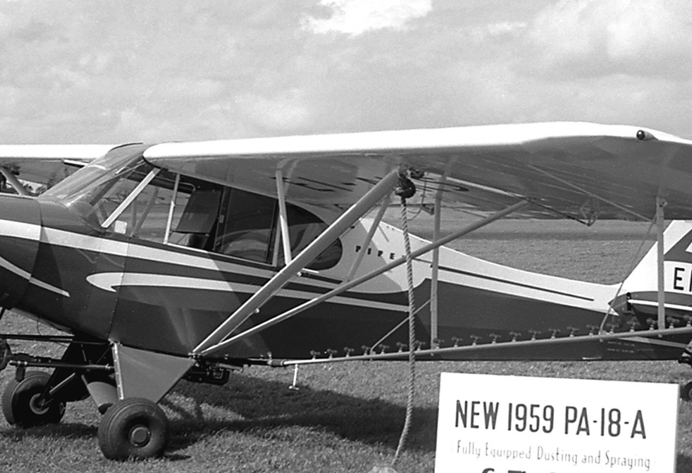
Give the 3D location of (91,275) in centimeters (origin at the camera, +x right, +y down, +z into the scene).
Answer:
(-201, 31, 866)

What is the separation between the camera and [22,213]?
8.39 meters

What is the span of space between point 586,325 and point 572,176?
3.63 meters

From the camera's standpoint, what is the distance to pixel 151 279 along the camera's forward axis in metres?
8.91

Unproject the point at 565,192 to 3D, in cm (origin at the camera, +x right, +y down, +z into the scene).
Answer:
(155, -31, 774)

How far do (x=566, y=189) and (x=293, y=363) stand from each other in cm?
291

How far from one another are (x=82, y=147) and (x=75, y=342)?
96.4 inches

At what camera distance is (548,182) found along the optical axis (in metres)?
7.48

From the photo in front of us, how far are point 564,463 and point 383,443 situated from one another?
14.3 feet

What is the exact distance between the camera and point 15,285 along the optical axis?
8.36 m

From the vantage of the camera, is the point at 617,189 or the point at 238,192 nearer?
the point at 617,189

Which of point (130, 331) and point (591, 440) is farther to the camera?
point (130, 331)

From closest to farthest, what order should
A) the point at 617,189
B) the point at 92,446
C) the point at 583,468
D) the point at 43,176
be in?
1. the point at 583,468
2. the point at 617,189
3. the point at 92,446
4. the point at 43,176

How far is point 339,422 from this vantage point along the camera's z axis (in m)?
10.2

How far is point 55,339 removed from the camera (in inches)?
361

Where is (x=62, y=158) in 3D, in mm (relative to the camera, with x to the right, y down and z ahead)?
(-2729, -754, 10615)

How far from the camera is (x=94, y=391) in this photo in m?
8.89

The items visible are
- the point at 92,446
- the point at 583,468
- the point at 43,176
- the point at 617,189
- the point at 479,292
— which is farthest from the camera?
the point at 43,176

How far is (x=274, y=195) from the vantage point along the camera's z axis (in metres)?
9.42

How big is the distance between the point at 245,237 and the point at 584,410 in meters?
4.98

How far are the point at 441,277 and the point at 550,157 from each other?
151 inches

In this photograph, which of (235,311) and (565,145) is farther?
(235,311)

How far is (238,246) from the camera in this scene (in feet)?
30.6
